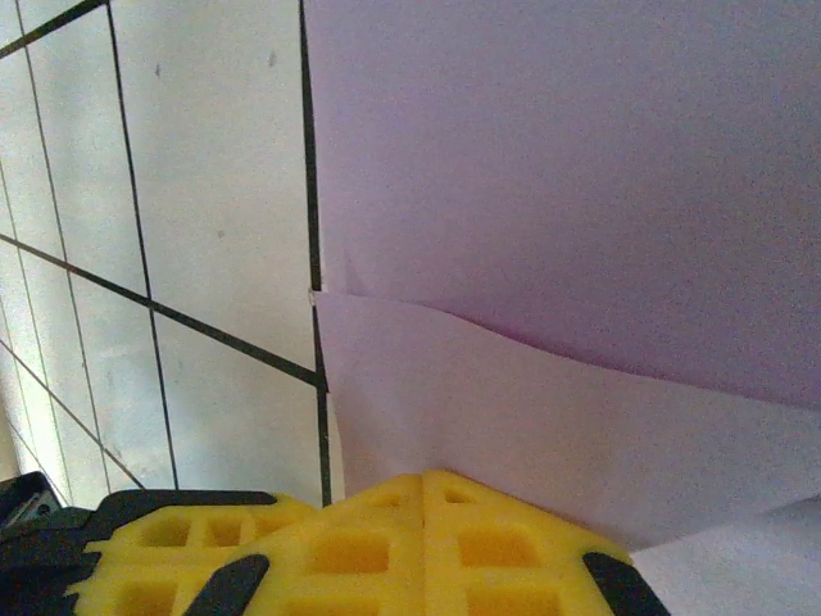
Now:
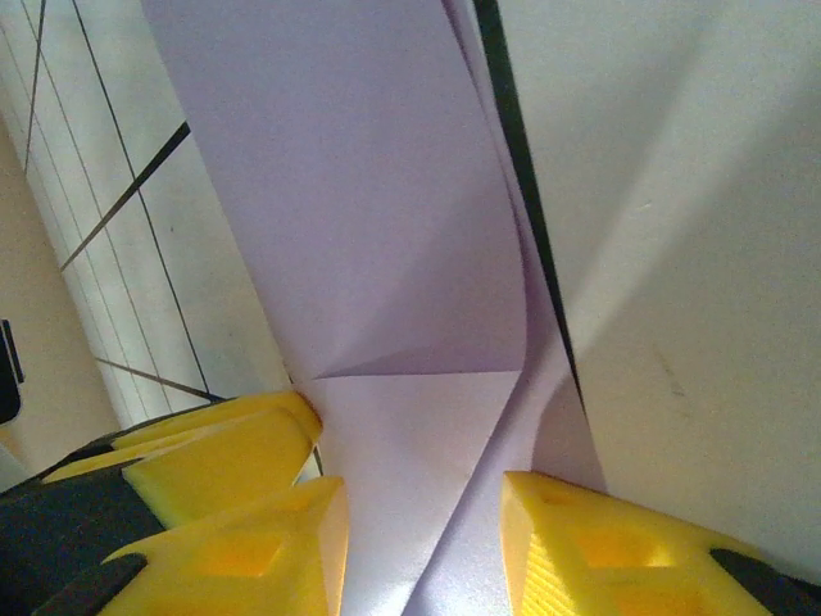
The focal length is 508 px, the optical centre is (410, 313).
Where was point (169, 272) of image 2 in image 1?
[132, 131]
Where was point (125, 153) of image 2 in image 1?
out of view
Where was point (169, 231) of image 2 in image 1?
[152, 74]
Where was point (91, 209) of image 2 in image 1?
[5, 17]
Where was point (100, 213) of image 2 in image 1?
[21, 26]
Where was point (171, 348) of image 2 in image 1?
[100, 231]
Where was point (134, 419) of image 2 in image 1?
[6, 302]
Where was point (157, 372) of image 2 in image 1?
[65, 256]
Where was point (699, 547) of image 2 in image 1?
on the gripper
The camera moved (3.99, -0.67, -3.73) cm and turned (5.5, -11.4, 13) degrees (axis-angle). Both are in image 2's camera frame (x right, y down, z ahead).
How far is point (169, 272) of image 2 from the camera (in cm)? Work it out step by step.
In image 1: (132, 131)
Lens distortion: small
With the camera's turn undone = (132, 131) rotated by (-5.5, 11.4, -13) degrees = (232, 246)
Disparity in x = 232 − 169 = 63 px
Pixels from centre = 232 − 410 = -178 px
Depth = (focal length × move right − pixels from centre × move ahead) ÷ disparity = (508 × 3.99 − (-178) × (-3.73)) ÷ 63 = (2026.92 − 663.94) ÷ 63 = 1362.98 ÷ 63 = 21.6 cm
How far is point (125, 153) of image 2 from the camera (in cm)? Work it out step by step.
In image 1: out of view, so can't triangulate
Estimated depth ≈ 21.9 cm
